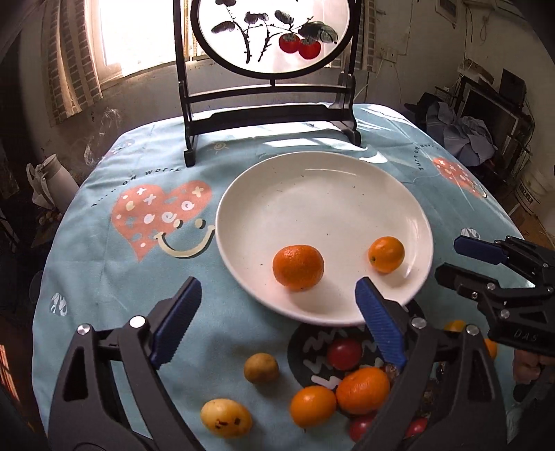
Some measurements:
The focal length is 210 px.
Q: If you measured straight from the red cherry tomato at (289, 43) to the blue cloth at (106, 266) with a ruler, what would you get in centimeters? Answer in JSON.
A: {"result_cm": 45.8}
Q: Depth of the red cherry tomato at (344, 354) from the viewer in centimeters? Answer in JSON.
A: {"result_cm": 14.1}
